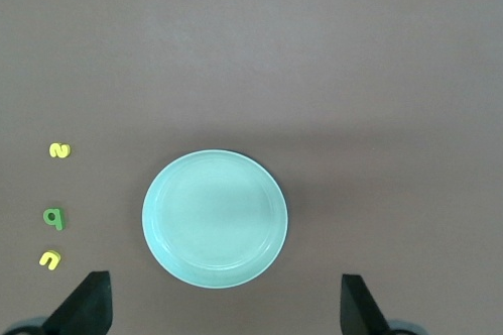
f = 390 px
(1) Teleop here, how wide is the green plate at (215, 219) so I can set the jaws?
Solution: around 19.9cm
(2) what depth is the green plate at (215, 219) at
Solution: around 55.2cm
